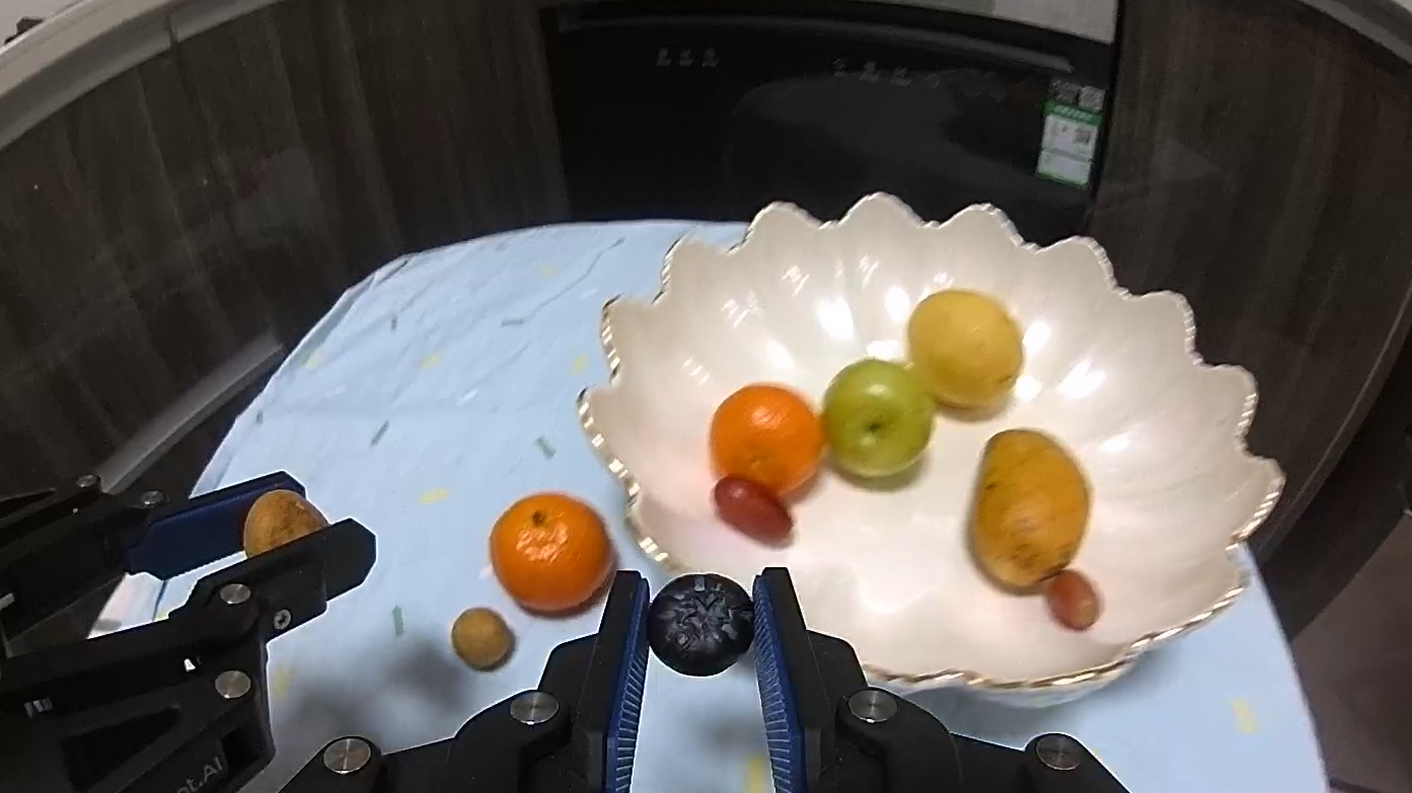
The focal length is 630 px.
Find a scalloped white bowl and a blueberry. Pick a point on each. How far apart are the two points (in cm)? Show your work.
Scalloped white bowl: at (804, 300), depth ≈ 32.5 cm
Blueberry: at (702, 620), depth ≈ 11.5 cm
Offset across the image ≈ 11.7 cm
Depth offset = 32.5 − 11.5 = 21.0 cm
Total distance = √(offset across the image² + depth offset²) = √(11.7² + 21.0²) = 24.0 cm
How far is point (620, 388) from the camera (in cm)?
23.9
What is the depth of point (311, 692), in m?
0.199
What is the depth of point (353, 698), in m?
0.199
